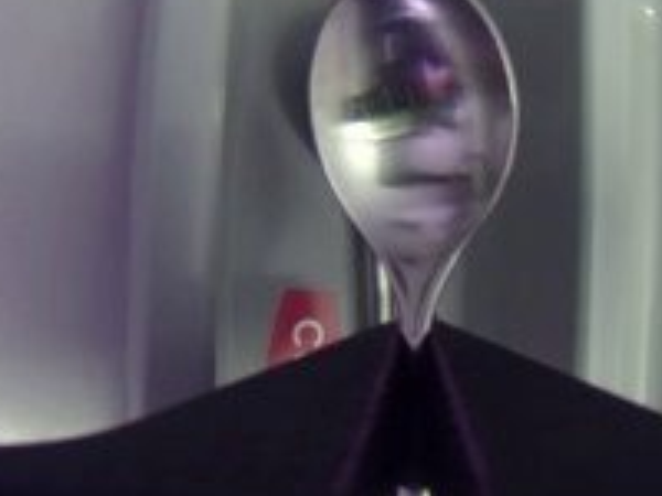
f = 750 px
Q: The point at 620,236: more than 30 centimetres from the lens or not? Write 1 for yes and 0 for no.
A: 0
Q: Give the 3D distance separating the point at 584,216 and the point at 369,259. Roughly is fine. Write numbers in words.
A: four centimetres
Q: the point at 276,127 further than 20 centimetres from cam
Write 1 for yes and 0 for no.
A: 0
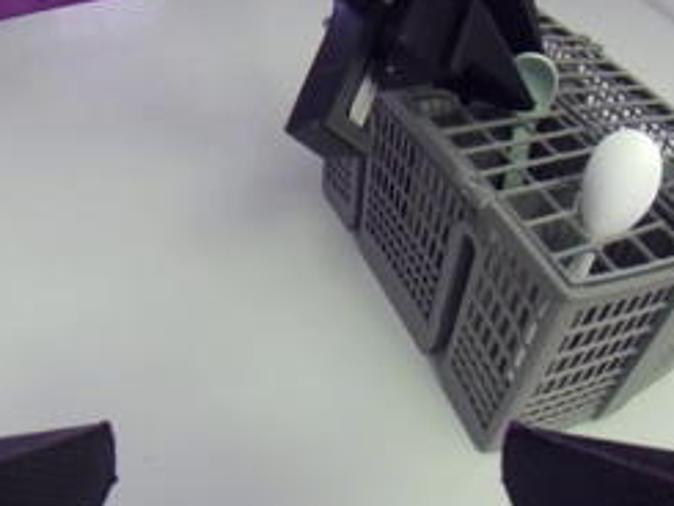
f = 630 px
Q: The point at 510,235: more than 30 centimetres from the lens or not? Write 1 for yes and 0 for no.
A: 0
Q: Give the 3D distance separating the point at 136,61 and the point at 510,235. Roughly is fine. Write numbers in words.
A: forty-four centimetres
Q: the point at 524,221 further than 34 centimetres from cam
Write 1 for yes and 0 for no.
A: 0
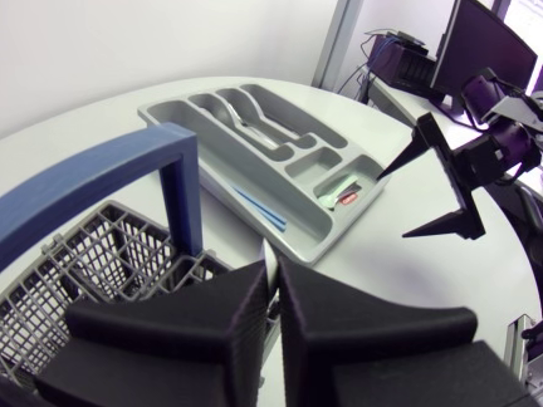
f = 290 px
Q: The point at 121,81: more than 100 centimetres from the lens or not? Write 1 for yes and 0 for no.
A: 0
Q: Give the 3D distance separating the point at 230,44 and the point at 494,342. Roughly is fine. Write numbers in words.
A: ninety-three centimetres
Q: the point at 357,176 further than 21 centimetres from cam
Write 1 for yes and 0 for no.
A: 1
